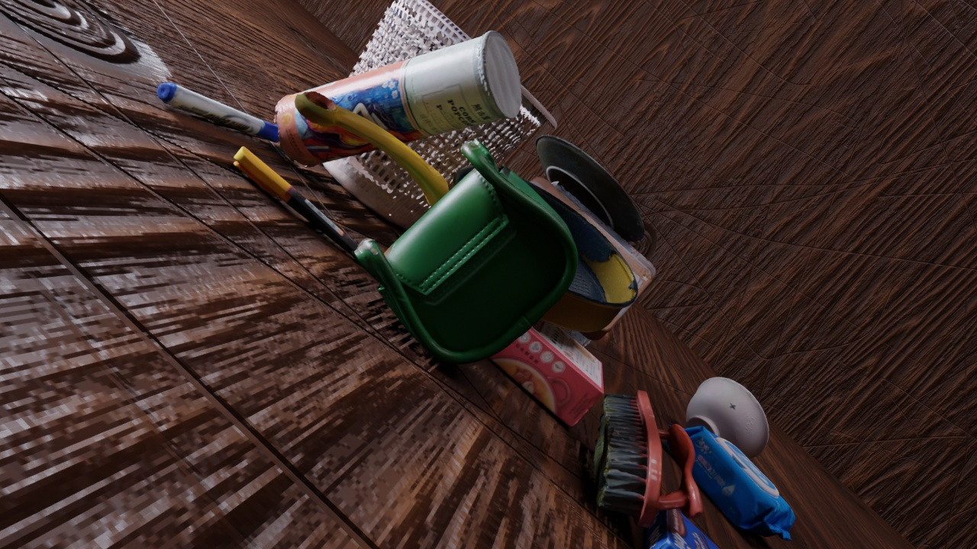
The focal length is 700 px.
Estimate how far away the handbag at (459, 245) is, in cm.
48.5
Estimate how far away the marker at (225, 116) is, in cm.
57.6
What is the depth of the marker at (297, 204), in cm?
52.4
